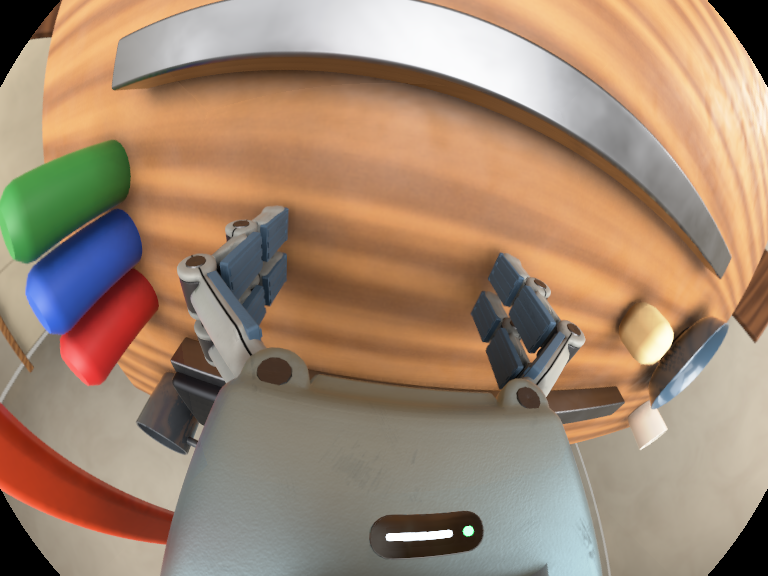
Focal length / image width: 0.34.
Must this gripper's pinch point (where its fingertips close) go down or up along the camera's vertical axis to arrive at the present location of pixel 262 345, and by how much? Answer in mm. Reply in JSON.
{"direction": "down", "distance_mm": 28}

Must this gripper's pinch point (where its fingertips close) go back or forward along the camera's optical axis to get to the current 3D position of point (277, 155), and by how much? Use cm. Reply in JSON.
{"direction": "back", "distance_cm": 2.5}

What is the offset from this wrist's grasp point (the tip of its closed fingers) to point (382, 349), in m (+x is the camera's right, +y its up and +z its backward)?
(-0.005, -0.063, -0.059)

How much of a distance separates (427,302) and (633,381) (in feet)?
1.40

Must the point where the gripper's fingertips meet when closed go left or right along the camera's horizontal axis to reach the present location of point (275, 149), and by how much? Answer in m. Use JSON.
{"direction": "left", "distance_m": 0.063}

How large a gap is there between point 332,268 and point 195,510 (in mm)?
151

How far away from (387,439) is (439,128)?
5.32 inches

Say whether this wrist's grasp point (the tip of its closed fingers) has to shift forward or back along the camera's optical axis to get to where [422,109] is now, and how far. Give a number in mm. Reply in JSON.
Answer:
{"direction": "back", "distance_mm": 38}

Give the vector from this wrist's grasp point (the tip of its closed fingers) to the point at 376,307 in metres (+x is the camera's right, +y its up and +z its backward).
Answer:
(-0.009, -0.027, -0.034)

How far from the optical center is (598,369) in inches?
9.44

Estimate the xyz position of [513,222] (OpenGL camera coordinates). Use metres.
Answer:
(0.080, 0.040, -0.144)

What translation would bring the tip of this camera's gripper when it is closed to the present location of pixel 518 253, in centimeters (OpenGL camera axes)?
(8.5, 1.0, -0.8)

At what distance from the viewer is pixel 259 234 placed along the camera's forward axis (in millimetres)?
100

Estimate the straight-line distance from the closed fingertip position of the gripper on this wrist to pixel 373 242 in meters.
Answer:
0.02

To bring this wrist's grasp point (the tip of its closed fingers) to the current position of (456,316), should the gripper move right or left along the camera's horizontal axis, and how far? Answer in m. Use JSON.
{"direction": "right", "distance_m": 0.050}

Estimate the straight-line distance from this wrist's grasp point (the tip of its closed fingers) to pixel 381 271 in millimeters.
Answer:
18

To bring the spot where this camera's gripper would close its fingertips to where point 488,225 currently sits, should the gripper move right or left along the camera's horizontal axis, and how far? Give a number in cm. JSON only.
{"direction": "right", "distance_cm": 6.0}

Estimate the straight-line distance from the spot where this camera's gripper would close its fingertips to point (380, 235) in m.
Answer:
0.02

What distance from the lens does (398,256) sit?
0.16 m

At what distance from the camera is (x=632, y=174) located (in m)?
0.09
